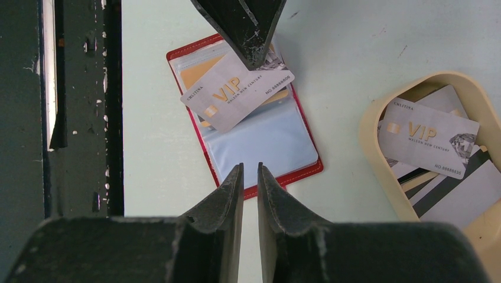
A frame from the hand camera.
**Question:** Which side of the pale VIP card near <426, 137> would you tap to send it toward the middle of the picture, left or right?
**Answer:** Right

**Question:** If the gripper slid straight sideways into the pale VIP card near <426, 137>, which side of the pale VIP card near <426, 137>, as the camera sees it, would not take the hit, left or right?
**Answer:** Right

